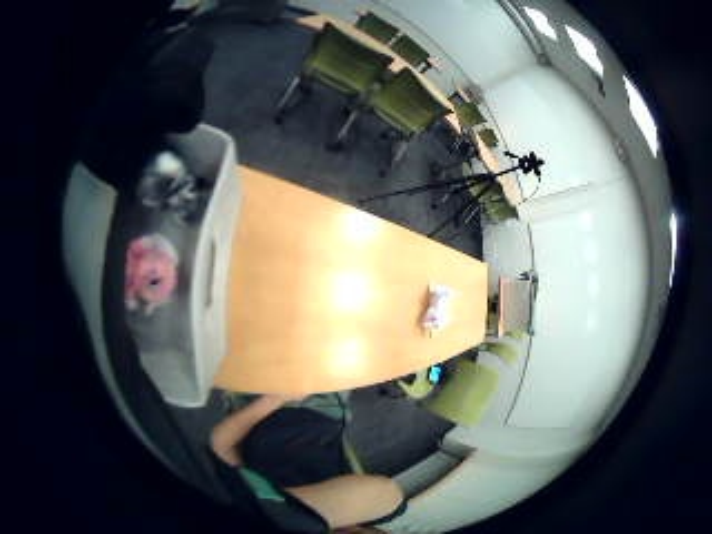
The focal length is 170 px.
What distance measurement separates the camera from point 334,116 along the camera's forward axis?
1235mm

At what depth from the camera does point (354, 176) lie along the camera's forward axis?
1.178 m

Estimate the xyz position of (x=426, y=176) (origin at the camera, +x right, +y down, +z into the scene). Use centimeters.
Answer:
(66.7, -83.1, 157.0)

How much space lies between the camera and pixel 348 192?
1124 mm

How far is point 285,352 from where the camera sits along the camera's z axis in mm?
279

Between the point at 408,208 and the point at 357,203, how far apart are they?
53.1 cm

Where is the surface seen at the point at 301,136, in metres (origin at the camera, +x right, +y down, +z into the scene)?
(-0.454, -0.911, 1.053)

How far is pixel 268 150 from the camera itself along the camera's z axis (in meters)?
0.925

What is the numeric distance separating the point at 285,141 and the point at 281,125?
19.5 cm

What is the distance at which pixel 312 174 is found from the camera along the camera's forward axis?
1.034m

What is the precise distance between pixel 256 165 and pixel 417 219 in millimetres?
1312

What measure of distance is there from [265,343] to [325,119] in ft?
5.468

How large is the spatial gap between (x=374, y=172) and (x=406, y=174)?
36.9cm

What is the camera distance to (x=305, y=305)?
0.309 meters

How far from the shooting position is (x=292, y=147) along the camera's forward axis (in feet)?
3.298

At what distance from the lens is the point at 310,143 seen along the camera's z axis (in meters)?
1.074

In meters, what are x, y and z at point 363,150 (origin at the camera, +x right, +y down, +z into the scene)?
(0.019, -0.920, 1.293)

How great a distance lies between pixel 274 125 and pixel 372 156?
84.2 centimetres
